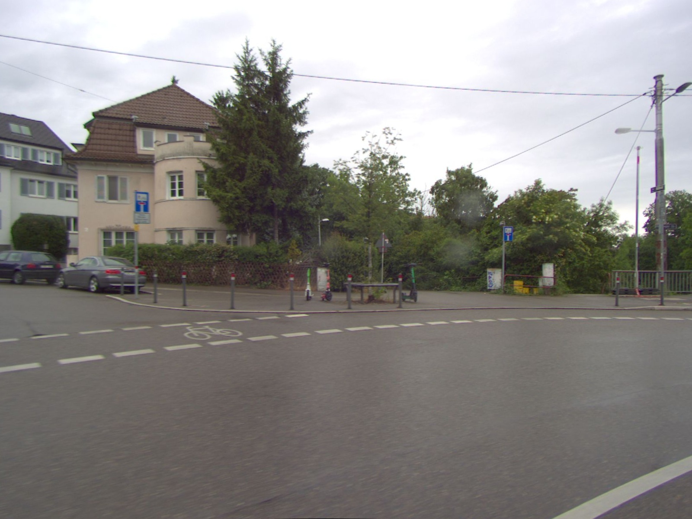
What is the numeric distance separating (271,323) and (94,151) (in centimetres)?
2115

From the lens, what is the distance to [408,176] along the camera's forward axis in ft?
138

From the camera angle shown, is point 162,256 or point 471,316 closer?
point 471,316

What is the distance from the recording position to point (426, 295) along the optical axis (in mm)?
16243

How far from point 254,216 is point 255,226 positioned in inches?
23.4

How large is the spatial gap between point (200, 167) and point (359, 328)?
59.5ft

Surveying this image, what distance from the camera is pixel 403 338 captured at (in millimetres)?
7542

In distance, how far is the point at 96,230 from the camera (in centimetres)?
2388

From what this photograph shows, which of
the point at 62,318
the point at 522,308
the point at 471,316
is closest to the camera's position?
the point at 62,318

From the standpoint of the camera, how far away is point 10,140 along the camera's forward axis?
34.9m

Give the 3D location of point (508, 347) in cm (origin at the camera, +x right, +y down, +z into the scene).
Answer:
(266, 138, 710)

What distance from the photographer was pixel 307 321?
29.1 feet

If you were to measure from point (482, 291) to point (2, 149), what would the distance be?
39274mm

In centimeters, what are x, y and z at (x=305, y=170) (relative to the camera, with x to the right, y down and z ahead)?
(-213, -445, 2205)

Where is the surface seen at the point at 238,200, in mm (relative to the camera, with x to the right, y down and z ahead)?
(-5344, -2823, 21042)

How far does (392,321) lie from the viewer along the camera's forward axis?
30.6 ft

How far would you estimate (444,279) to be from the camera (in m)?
25.2

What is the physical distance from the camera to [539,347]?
7.18 metres

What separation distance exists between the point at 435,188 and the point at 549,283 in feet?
59.8

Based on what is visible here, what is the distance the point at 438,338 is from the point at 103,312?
288 inches

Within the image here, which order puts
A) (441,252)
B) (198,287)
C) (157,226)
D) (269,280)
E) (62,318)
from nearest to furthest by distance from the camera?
(62,318) < (198,287) < (269,280) < (157,226) < (441,252)

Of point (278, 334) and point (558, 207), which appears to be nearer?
point (278, 334)

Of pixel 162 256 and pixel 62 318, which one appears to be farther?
pixel 162 256
